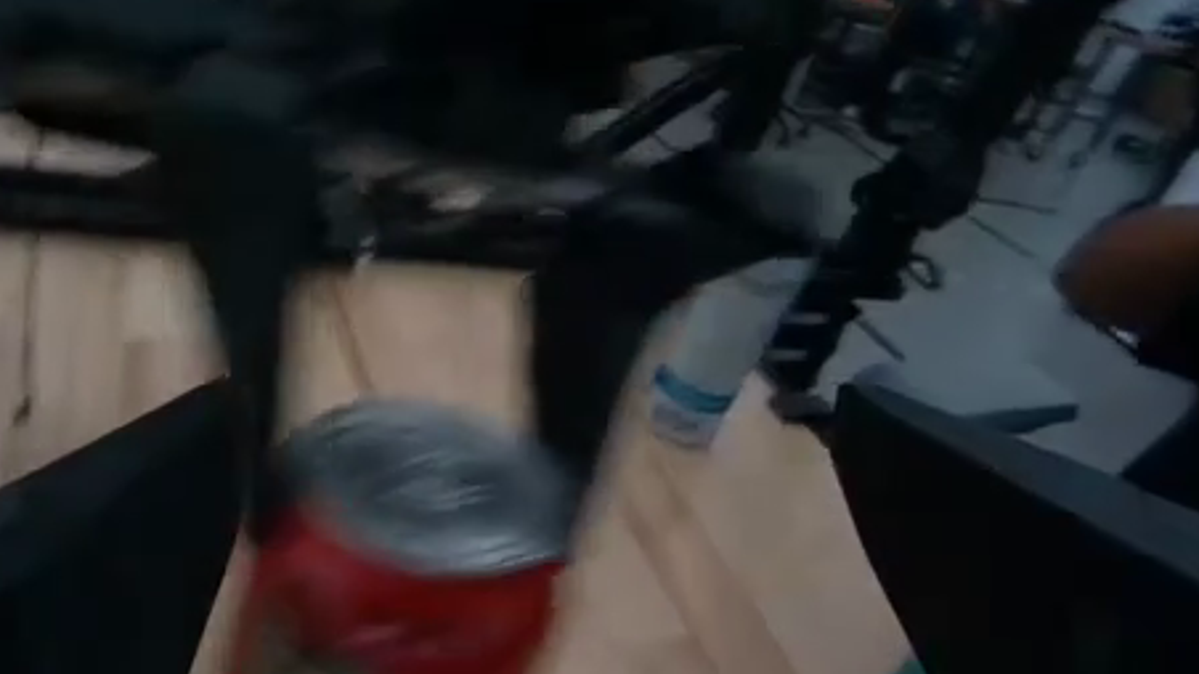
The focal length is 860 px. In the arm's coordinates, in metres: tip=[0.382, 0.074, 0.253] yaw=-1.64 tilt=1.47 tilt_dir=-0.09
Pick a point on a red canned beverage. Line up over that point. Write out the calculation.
Red canned beverage: at (401, 601)
Going straight down, the gripper lands: below the image
Offset right in the image ≈ -0.014 m
Offset up in the image ≈ 0.011 m
Image right, in the arm's axes = (cos(yaw), sin(yaw)) = (cos(-1.64), sin(-1.64)) = (-0.069, -0.998)
Image up, in the arm's axes = (-sin(yaw), cos(yaw)) = (0.998, -0.069)
Move = offset right × image right + offset up × image up = -0.014 × (-0.069, -0.998) + 0.011 × (0.998, -0.069) = (0.012, 0.013) m
Target = tip + move = (0.382, 0.074) + (0.012, 0.013) = (0.394, 0.087) m
Length of the move = √(0.012² + 0.013²) = 0.018 m
Already lined up (within 0.02 m)? 0.018 < 0.02, so yes
